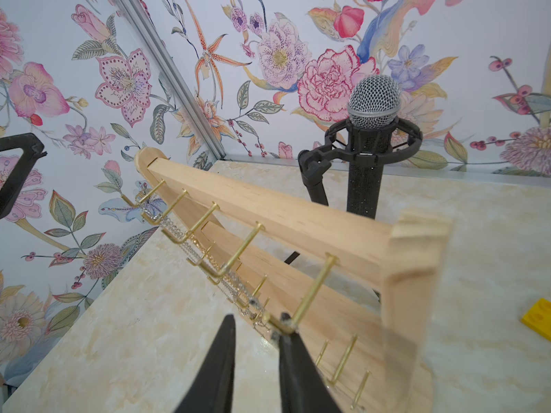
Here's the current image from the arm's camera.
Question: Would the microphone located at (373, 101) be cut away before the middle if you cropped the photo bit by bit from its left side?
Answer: no

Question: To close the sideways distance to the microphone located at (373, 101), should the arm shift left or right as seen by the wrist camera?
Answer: right

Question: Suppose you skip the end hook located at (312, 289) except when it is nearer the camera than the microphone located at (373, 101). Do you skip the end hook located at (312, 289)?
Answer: no

